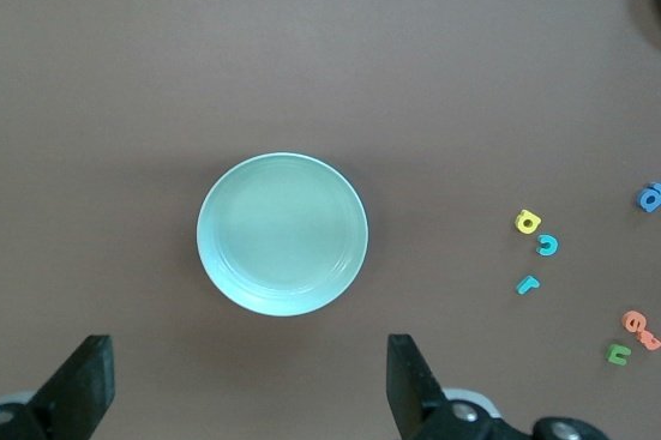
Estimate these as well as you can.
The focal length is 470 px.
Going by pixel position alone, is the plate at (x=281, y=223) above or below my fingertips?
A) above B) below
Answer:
A
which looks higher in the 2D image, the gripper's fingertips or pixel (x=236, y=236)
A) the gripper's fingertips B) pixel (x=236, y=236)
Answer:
B
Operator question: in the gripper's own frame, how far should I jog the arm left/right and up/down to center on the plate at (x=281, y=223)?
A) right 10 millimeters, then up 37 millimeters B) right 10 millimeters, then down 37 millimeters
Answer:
B
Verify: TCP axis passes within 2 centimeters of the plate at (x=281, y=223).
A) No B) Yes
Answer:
A
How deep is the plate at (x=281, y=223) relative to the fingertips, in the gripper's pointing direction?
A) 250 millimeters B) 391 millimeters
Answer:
B
